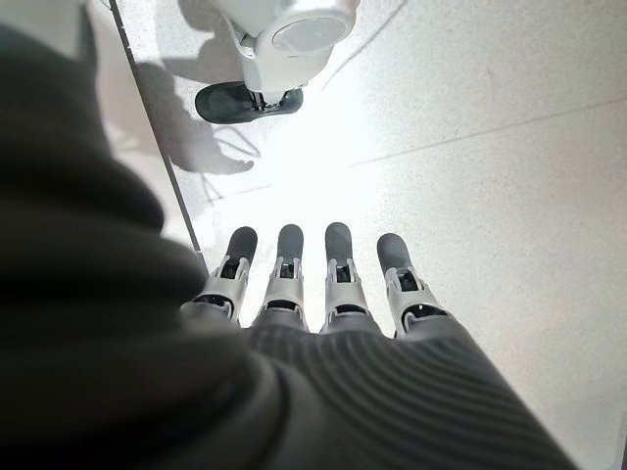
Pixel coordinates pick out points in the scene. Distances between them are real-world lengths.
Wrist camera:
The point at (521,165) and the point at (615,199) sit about 22 centimeters from each other.
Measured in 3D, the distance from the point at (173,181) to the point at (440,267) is 54 centimeters.
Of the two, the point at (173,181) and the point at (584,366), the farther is the point at (584,366).
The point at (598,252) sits 58 centimeters from the camera.
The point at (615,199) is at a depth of 56 centimeters.
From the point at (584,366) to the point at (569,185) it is 42 centimeters.
